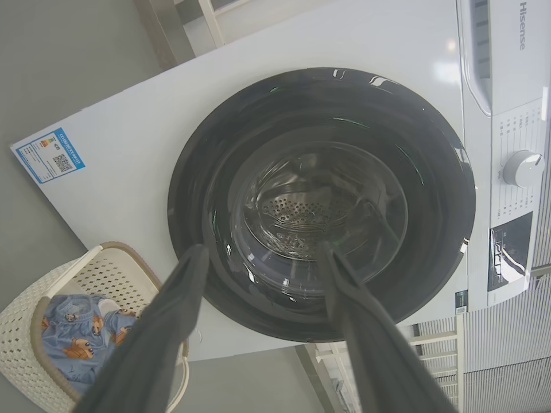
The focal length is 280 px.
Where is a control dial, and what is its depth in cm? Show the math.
Pixel: (522, 167)
Edge pixels: (505, 163), (541, 174)
Apparent size = √((541 − 505)² + (174 − 163)²) = 38 px
True size ≈ 5.6 cm
Depth = focal length × true size ÷ apparent size = 280 × 5.6 ÷ 38 = 41.3 cm
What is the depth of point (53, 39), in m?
0.624
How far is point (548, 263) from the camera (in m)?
1.613
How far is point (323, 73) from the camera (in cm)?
34.9
